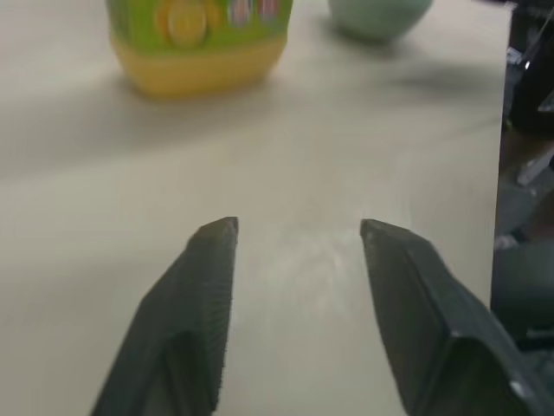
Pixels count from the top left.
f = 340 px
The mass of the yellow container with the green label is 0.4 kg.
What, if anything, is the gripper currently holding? Nothing
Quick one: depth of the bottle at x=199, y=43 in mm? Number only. 212
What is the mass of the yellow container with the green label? The mass of the yellow container is 0.4 kg.
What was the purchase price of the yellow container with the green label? The price of the container cannot be determined from the photo.
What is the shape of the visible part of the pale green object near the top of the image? The visible part of the pale green object is rounded.
